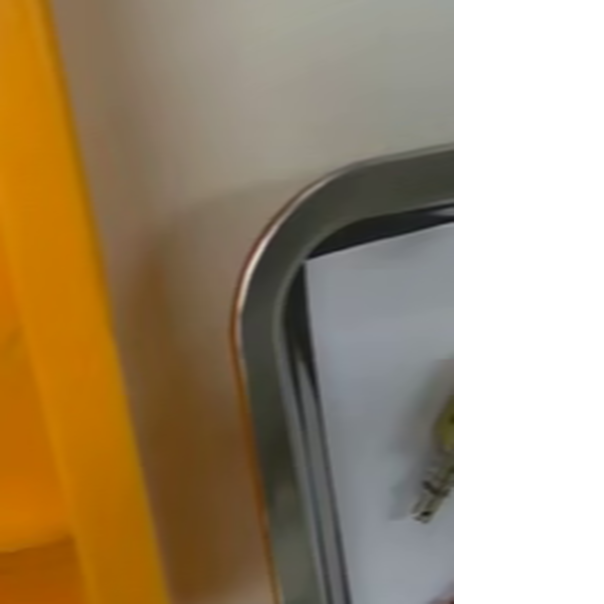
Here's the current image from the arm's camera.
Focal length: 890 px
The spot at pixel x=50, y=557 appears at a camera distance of 0.243 m.
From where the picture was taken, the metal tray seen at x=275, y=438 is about 0.216 m away.
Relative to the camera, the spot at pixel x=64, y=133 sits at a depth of 0.159 m.
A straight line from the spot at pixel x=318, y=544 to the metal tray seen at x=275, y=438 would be 0.036 m long.
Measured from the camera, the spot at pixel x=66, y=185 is 0.161 m away.
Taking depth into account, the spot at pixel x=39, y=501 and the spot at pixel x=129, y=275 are 0.070 m apart.
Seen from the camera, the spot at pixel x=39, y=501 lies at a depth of 0.245 m.
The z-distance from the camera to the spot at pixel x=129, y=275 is 0.235 m.
